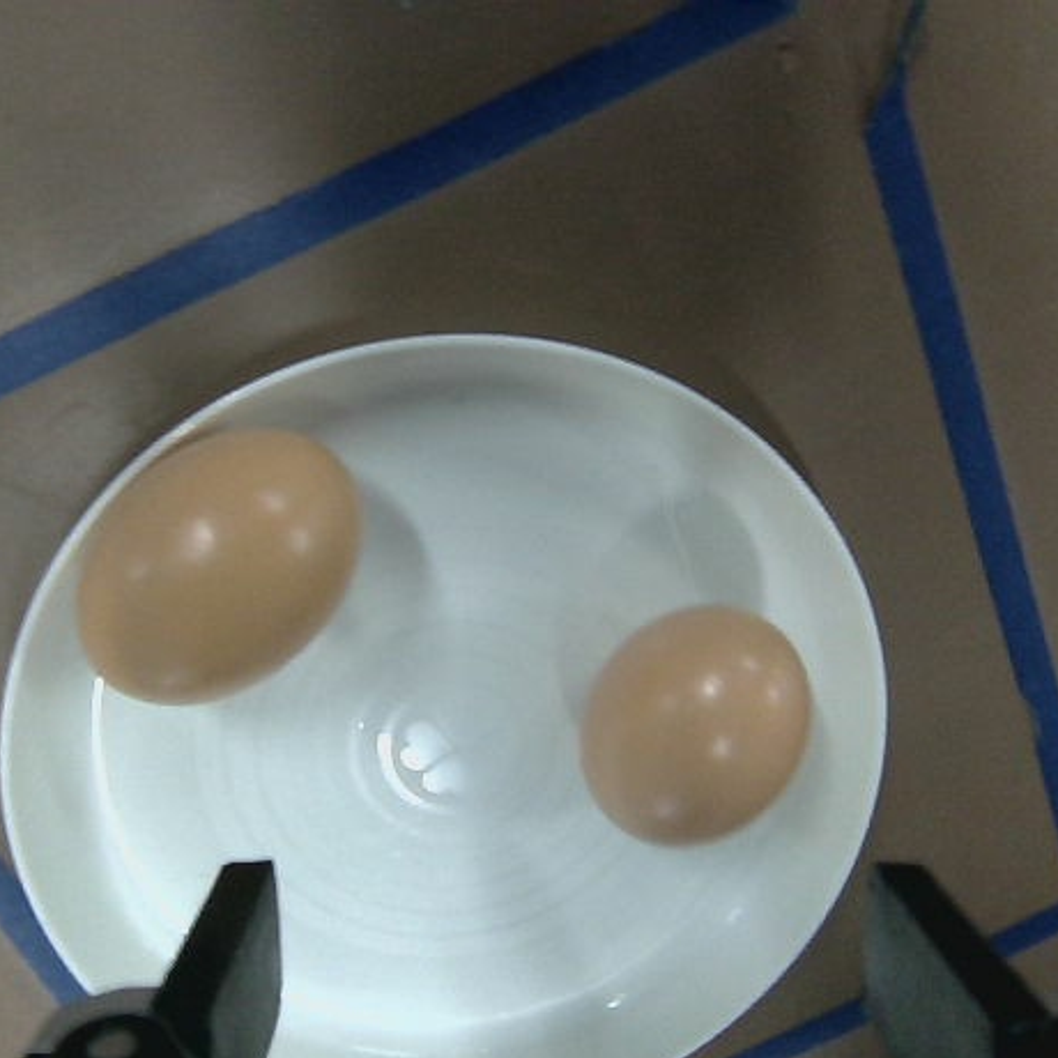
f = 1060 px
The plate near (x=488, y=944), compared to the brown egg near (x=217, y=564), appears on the right side in the image.
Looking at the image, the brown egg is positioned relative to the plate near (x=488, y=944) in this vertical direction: up.
